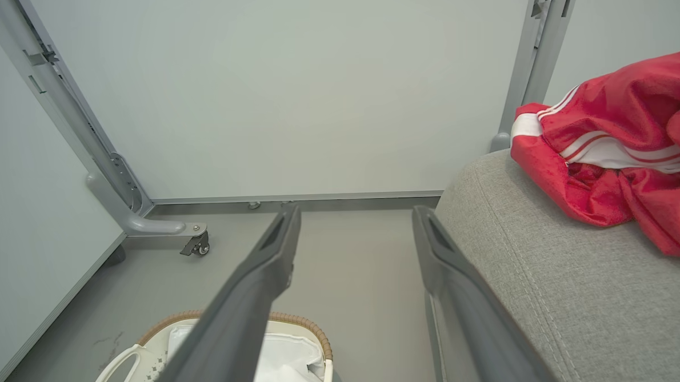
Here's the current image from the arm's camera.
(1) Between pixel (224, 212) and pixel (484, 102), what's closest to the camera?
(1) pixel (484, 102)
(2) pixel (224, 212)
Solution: 1
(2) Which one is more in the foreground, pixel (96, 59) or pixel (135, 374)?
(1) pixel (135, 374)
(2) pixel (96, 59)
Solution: 1
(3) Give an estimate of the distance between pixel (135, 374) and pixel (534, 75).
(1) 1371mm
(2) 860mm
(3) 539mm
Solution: 2
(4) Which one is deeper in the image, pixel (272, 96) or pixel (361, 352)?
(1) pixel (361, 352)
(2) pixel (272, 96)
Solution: 2
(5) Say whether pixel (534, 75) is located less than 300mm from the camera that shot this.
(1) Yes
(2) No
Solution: 2
